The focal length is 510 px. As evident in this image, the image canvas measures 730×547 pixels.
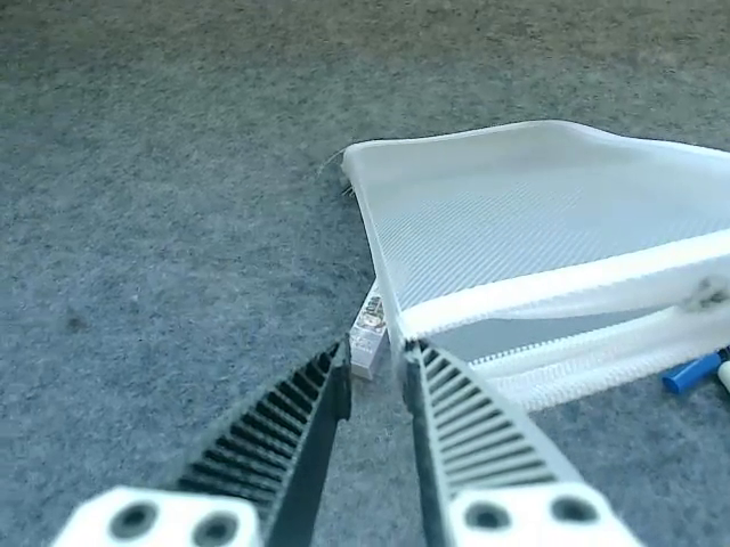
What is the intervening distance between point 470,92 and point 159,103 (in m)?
0.228

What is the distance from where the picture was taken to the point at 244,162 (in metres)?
0.342

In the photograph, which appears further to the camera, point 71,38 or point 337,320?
point 71,38

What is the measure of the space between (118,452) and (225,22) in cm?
36.2

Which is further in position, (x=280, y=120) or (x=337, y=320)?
(x=280, y=120)

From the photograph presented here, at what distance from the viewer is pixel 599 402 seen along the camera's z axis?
0.232 meters

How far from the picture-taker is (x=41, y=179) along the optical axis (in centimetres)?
34.4

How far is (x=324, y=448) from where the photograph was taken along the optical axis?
10.9 centimetres

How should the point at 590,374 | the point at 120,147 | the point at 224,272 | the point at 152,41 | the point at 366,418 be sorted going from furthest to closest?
the point at 152,41 > the point at 120,147 > the point at 224,272 > the point at 366,418 > the point at 590,374

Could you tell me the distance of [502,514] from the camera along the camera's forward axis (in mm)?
72

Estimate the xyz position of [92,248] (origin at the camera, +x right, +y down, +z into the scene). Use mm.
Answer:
(-159, -11, 307)

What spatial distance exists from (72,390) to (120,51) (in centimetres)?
30.0

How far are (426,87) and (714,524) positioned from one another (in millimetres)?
305

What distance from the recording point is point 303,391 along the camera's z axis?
0.360ft

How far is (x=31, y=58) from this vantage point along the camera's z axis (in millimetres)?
429

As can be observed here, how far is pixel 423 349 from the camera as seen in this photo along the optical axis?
0.121 m

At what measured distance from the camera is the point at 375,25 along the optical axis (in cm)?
42.8

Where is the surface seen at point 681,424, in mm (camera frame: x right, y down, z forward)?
(138, 68, 224)

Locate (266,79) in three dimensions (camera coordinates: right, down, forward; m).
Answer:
(-0.073, -0.144, 0.395)

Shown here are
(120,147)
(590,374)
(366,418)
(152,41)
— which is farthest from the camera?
(152,41)

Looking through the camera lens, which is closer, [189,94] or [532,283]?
[532,283]

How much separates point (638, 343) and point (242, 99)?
0.326 metres

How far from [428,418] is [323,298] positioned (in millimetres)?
186
